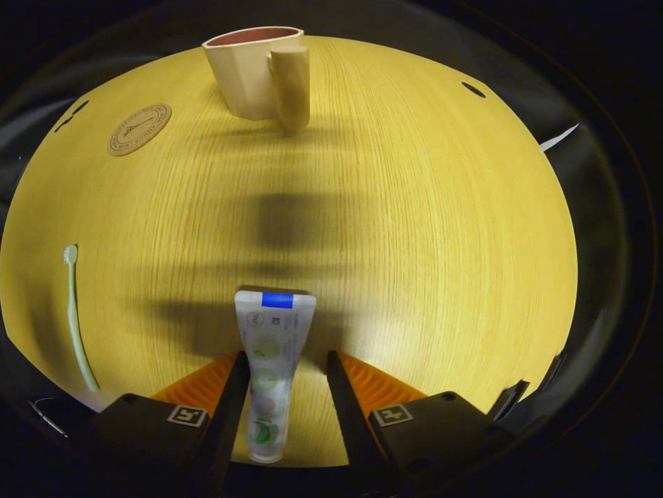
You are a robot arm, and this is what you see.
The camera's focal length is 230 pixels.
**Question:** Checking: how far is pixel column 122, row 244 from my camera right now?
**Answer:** About 5.0 in from the camera.

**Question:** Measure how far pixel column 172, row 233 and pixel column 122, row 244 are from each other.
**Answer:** Roughly 2.1 in.

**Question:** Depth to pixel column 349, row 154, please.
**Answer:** Pixel column 349, row 154 sits about 6.7 in away.

